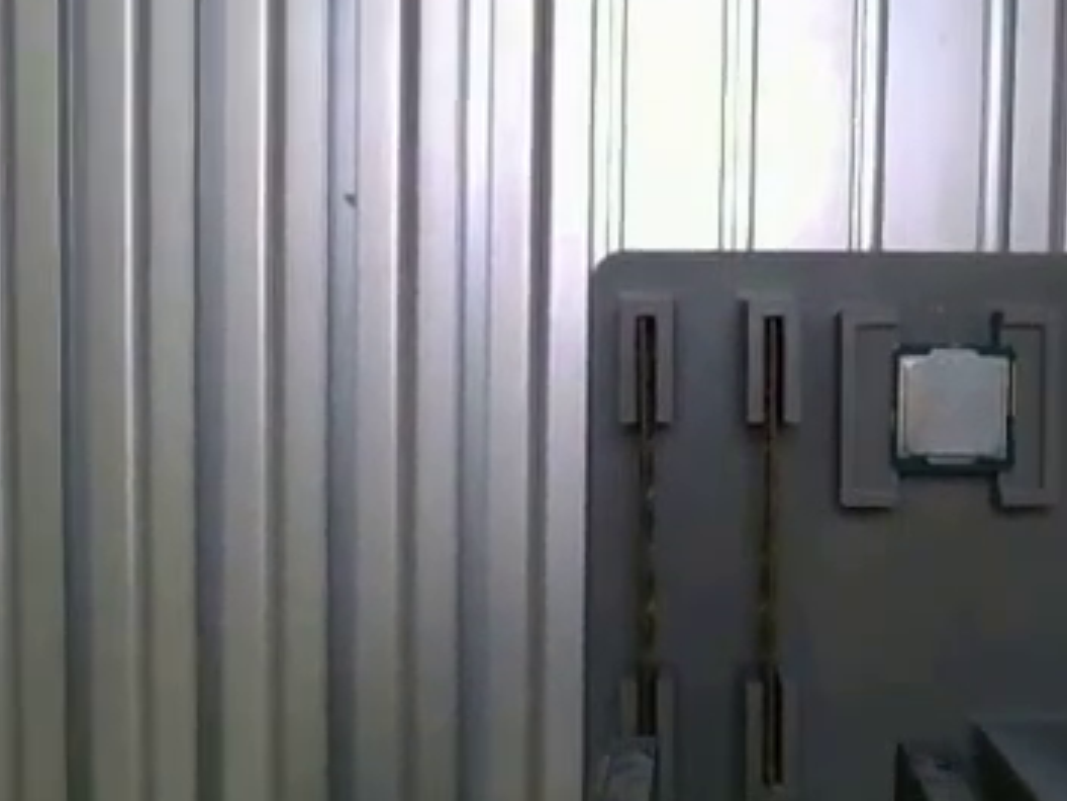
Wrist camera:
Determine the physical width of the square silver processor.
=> 3.5 cm
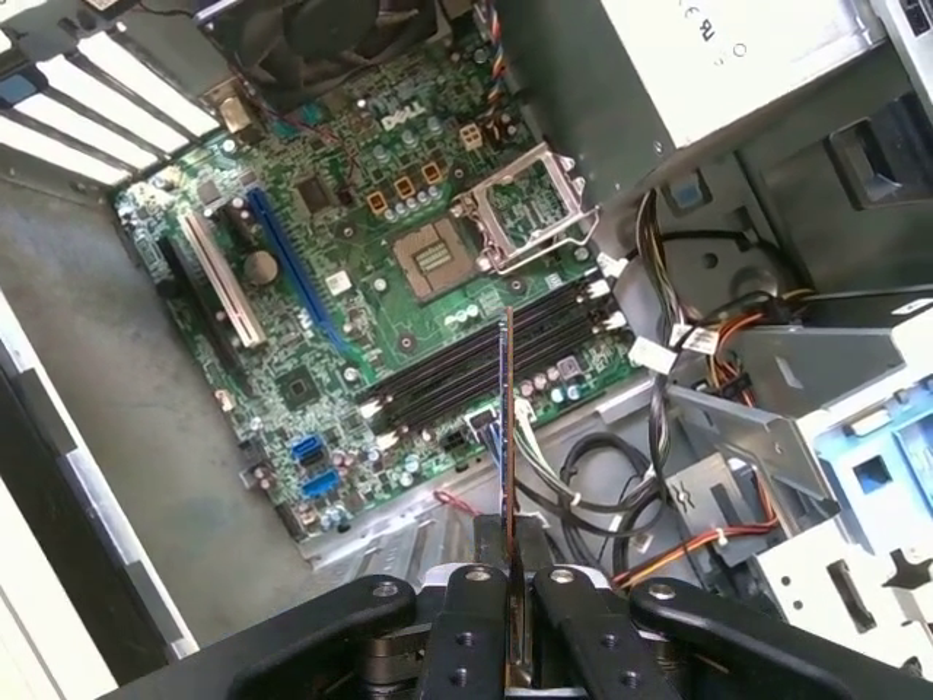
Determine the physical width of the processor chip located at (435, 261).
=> 3.9 cm
